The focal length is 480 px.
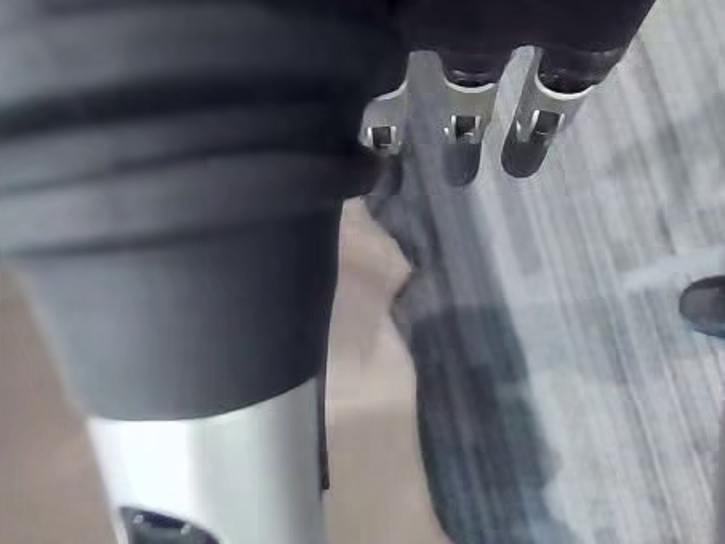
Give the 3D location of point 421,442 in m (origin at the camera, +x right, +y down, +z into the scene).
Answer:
(0.084, 0.240, 0.668)

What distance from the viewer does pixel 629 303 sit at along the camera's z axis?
559mm

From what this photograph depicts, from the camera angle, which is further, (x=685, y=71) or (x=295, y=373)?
(x=685, y=71)

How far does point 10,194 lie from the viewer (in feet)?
0.171

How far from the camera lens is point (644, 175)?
0.561m

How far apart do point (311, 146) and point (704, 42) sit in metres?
0.677

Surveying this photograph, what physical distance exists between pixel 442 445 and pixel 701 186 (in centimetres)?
45.4

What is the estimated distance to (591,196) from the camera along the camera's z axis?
0.591m

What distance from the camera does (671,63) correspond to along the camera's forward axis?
557 mm

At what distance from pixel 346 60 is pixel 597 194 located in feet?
2.005

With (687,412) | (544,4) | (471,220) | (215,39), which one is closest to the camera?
(215,39)

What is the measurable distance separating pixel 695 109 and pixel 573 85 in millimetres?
546

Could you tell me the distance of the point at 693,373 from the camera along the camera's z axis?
0.516m

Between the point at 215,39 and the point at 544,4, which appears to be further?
the point at 544,4

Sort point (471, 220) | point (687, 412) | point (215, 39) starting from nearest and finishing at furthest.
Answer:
point (215, 39) → point (687, 412) → point (471, 220)

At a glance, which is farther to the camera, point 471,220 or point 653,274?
point 471,220

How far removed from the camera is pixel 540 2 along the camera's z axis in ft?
0.274

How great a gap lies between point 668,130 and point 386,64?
0.623 m

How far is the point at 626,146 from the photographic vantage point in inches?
22.58

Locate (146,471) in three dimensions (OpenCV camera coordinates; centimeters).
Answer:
(-2.5, 2.4, 5.9)

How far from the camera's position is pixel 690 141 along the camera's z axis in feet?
1.767

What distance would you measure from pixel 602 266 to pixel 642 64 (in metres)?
0.249

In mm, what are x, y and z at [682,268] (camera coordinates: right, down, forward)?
(369, -5, 532)
